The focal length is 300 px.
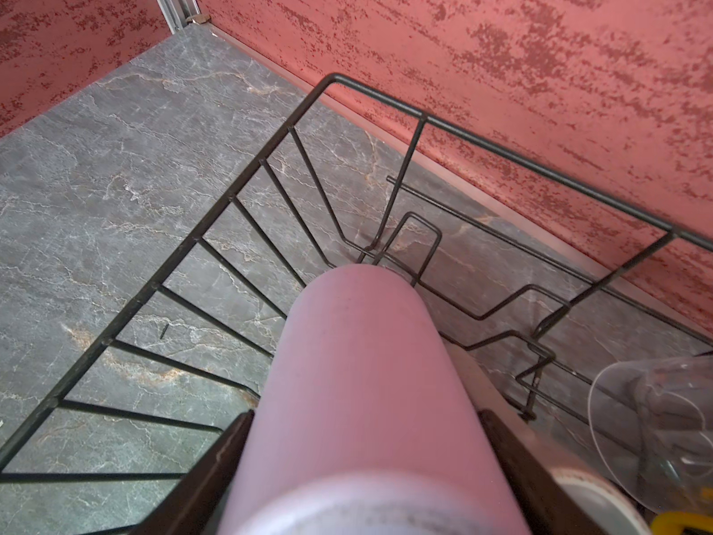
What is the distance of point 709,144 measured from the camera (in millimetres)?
180

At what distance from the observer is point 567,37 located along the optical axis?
0.613 ft

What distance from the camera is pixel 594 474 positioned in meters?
0.097

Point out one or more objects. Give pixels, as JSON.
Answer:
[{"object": "lavender tumbler", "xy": [362, 370]}]

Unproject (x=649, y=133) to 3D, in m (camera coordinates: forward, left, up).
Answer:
(0.195, -0.194, 0.083)

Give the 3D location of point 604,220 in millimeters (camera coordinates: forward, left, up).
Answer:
(258, -216, 38)

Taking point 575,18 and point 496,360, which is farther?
point 496,360

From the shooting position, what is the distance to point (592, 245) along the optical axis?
281mm

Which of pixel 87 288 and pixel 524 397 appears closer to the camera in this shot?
pixel 524 397

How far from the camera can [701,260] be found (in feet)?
0.760

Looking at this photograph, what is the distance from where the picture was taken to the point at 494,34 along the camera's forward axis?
0.693 feet

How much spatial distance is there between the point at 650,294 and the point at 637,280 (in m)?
0.014

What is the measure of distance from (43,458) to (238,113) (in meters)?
0.315

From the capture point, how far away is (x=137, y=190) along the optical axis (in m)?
0.286

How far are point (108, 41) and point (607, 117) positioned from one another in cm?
54.9

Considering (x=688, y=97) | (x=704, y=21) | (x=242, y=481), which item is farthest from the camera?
(x=688, y=97)

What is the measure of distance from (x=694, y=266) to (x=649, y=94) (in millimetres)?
145

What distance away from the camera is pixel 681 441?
0.493 feet
